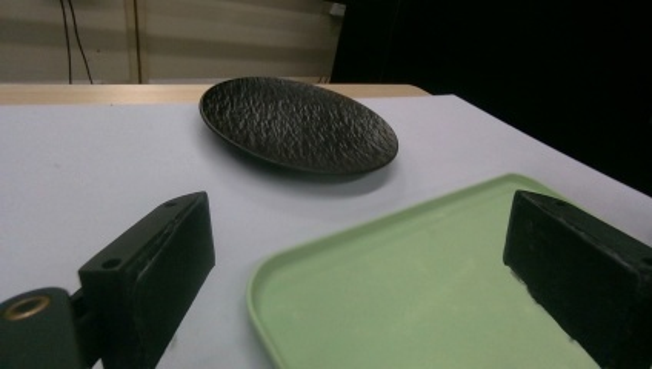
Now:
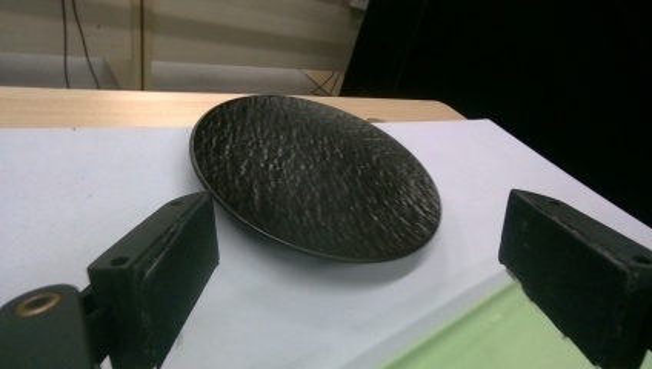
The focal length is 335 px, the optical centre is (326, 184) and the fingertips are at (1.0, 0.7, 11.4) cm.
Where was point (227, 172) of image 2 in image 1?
[229, 126]
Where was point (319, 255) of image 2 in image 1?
[302, 174]
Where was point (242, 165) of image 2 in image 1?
[240, 123]
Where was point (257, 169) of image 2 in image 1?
[252, 126]
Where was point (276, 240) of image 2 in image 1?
[268, 161]
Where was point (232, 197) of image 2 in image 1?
[234, 138]
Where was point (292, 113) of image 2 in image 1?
[277, 89]
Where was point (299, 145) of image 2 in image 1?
[284, 111]
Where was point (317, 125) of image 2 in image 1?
[298, 98]
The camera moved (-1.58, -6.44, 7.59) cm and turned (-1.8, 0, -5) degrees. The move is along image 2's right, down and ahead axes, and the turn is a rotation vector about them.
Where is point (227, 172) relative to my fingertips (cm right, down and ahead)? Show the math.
Match in image 1: (229, 126)
Lens distortion: small
Corrected for the turn = (229, 126) rotated by (1.8, 0, 5) degrees = (234, 107)
Shift in y = 107 - 172 = -65 px
Pixels from centre = 107 - 184 = -77 px
Depth = (focal length * move down - pixels from centre * move ahead) / shift = (335 * (-6.44) - (-77) * 7.59) / (-65) = (-2157.4 - (-584.43)) / (-65) = -1572.97 / (-65) = 24.2 cm
Right of the camera = (x - centre x) * depth / focal length = (227 - 326) * 24.2 / 335 = -7.2 cm
Down from the camera = (y - centre y) * depth / focal length = (172 - 184) * 24.2 / 335 = -0.9 cm
Offset = (right, down, depth) - fingertips = (-7.2, -0.9, 24.2) - (1.0, 0.7, 11.4) = (-8.2, -1.6, 12.8) cm
Would closing now pinch that exact spot? no
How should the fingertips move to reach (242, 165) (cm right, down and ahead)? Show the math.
Match in image 1: (240, 123)
Lens distortion: small
Corrected for the turn = (240, 123) rotated by (1.8, 0, 5) degrees = (246, 105)
Shift in y = 105 - 165 = -60 px
Pixels from centre = 105 - 184 = -79 px
Depth = (focal length * move down - pixels from centre * move ahead) / shift = (335 * (-6.44) - (-79) * 7.59) / (-60) = (-2157.4 - (-599.61)) / (-60) = -1557.79 / (-60) = 26.0 cm
Right of the camera = (x - centre x) * depth / focal length = (242 - 326) * 26.0 / 335 = -6.5 cm
Down from the camera = (y - centre y) * depth / focal length = (165 - 184) * 26.0 / 335 = -1.5 cm
Offset = (right, down, depth) - fingertips = (-6.5, -1.5, 26.0) - (1.0, 0.7, 11.4) = (-7.5, -2.2, 14.6) cm
Would closing now pinch that exact spot? no
